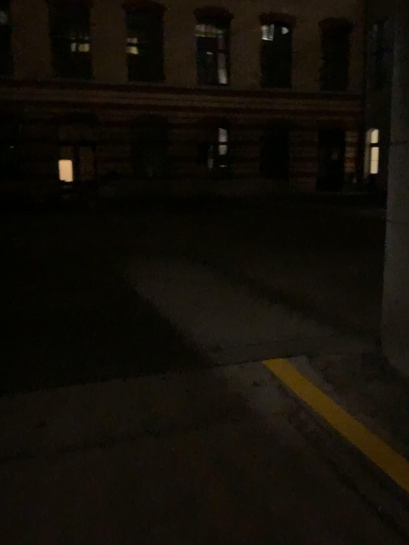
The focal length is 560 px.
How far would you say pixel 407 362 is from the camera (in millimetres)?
3532

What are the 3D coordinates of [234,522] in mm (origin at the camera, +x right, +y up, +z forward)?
(119, -984, 2213)

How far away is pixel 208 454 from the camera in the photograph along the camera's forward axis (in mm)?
2690

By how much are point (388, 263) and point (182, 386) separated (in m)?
1.57

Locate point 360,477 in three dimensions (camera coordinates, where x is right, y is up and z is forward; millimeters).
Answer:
(694, -917, 2491)

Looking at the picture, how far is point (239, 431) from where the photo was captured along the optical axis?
291 centimetres

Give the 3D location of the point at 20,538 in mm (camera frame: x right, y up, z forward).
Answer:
(-692, -999, 2141)

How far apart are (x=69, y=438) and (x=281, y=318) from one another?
2.46m

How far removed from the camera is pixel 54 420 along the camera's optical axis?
303 centimetres

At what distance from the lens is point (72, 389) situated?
3.43 metres

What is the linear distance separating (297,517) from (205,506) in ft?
1.22

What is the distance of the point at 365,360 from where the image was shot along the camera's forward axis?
12.4ft

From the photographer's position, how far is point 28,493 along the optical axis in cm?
241

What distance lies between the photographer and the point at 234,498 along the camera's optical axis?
2358 millimetres

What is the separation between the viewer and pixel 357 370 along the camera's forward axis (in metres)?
3.62
